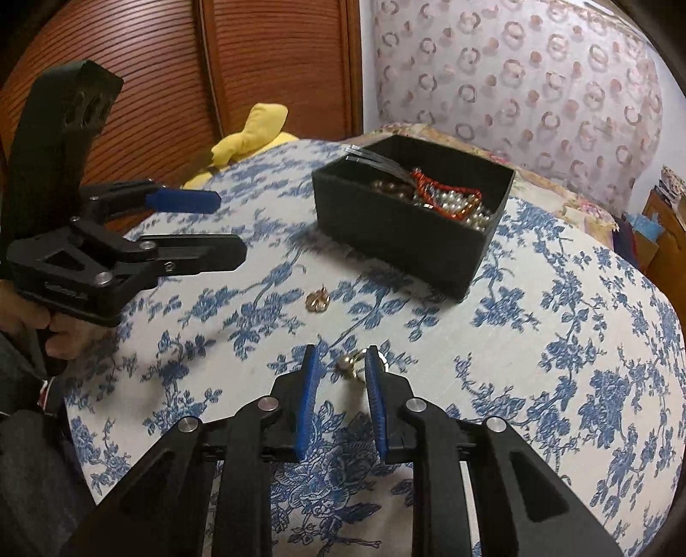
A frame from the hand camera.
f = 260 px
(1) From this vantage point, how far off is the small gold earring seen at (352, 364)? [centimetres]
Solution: roughly 14.2 cm
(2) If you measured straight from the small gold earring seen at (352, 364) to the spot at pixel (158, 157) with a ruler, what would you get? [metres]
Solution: roughly 0.875 m
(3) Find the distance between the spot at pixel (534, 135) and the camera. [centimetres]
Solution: roughly 125.8 cm
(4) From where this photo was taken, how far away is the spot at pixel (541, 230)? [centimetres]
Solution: roughly 21.3 cm
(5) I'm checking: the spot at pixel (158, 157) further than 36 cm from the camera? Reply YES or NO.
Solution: YES
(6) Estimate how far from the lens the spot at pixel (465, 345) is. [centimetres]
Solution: roughly 14.4 cm
